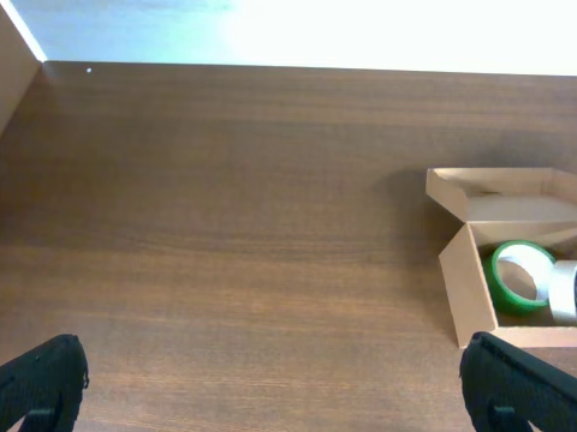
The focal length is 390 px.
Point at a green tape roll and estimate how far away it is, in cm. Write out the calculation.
Location: (522, 252)
Opposite edges: (511, 313), (521, 242)
Size in pixels = sqrt((521 - 511)^2 + (313 - 242)^2) = 72 px
Real size: about 9.6 cm
Depth = focal length * real size / size in pixels = 390 * 9.6 / 72 = 52.0 cm
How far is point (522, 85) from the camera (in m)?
0.746
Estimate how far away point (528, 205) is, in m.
0.548
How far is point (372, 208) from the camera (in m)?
0.612
